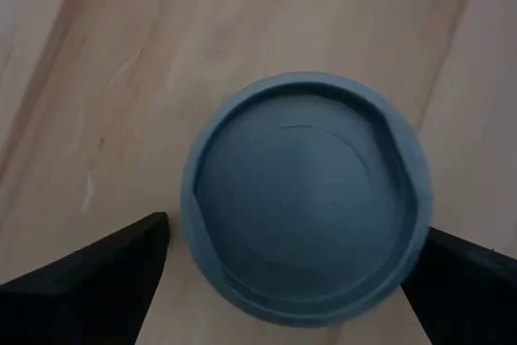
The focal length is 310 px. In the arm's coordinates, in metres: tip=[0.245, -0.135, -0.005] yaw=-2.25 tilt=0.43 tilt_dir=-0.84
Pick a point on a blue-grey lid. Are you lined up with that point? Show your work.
Blue-grey lid: pixel (306, 196)
Where the gripper would land: (281, 229)
Error right in the picture ~ 0.004 m
Error up in the picture ~ 0.011 m
Picture right, in the arm's axes = (cos(yaw), sin(yaw)) = (cos(-2.25), sin(-2.25)) = (-0.628, -0.778)
Picture up, in the arm's axes = (-sin(yaw), cos(yaw)) = (0.778, -0.628)
Move = error right * picture right + error up * picture up = 0.004 * (-0.628, -0.778) + 0.011 * (0.778, -0.628) = (0.006, -0.010) m
New position = tip + move = (0.245, -0.135) + (0.006, -0.010) = (0.251, -0.145) m
Length of the move = sqrt(0.006**2 + (-0.010)**2) = 0.012 m
Lined up (within 0.02 m)? 0.012 < 0.02, so yes
